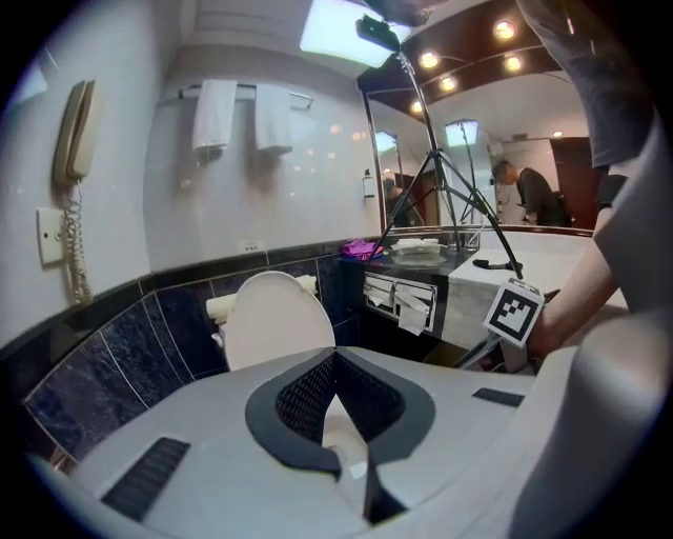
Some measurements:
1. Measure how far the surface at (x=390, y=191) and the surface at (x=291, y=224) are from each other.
roughly 70.1 cm
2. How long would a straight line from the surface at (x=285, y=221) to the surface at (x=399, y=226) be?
About 70.9 cm, straight-line.
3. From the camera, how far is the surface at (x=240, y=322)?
Approximately 41.3 cm.
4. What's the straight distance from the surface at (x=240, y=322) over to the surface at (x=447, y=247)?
The distance is about 105.8 cm.
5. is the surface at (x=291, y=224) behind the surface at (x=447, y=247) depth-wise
no
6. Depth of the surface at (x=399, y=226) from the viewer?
The depth is 96.9 cm.
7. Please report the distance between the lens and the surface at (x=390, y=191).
95.3 cm or so.
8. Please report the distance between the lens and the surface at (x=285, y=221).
Approximately 65.4 cm.
